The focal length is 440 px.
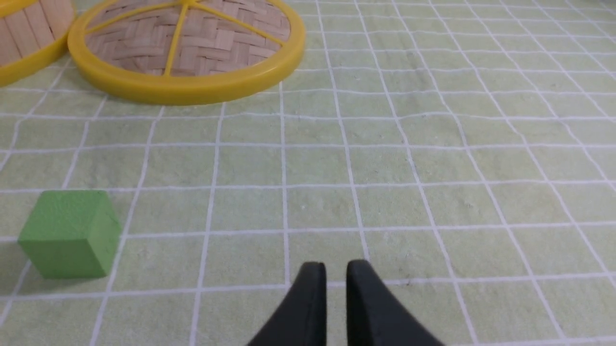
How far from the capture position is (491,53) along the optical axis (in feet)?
1.495

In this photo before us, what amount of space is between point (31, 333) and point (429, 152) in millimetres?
275

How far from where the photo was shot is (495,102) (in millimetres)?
389

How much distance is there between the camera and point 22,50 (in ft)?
1.232

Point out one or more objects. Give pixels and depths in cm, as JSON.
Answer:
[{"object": "small green cube", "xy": [68, 232], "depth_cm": 22.1}]

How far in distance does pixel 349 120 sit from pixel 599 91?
0.805 ft

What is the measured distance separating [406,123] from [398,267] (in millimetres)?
145

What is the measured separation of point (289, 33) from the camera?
16.95 inches

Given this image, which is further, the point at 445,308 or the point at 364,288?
the point at 445,308

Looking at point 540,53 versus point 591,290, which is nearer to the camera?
point 591,290

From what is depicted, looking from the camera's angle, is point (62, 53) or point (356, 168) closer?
point (356, 168)

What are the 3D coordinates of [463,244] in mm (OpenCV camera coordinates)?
(91, 39, 272)

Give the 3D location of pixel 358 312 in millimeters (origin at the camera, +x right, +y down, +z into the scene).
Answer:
(9, 28, 94)

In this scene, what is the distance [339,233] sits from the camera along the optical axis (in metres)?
0.274

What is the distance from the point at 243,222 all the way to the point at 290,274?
0.161 feet

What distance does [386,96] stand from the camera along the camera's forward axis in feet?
1.277

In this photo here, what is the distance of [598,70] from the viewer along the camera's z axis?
0.439m

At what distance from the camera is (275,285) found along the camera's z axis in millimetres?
245
